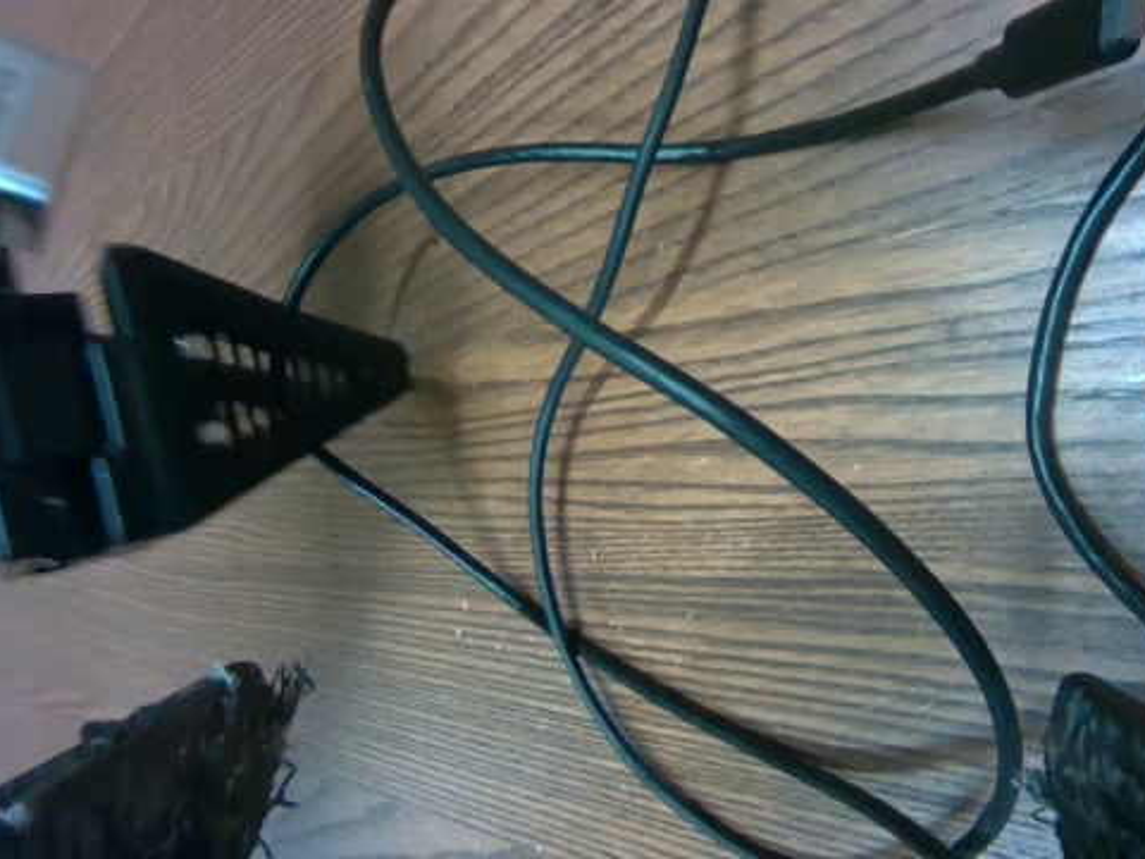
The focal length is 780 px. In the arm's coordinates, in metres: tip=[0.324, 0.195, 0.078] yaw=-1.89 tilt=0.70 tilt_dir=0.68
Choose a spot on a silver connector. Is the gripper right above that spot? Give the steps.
Silver connector: pixel (1, 127)
Going straight down, the gripper lands at: (915, 566)
Error right in the picture ≈ -0.189 m
Error up in the picture ≈ 0.100 m
Picture right, in the arm's axes = (cos(yaw), sin(yaw)) = (cos(-1.89), sin(-1.89)) = (-0.314, -0.949)
Picture up, in the arm's axes = (-sin(yaw), cos(yaw)) = (0.949, -0.314)
Move = error right × picture right + error up × picture up = -0.189 × (-0.314, -0.949) + 0.100 × (0.949, -0.314) = (0.154, 0.148) m
Goal = tip + move = (0.324, 0.195) + (0.154, 0.148) = (0.478, 0.343) m
Distance to move = √(0.154² + 0.148²) = 0.214 m
Lined up (within 0.02 m)? 0.214 ≥ 0.02, so no
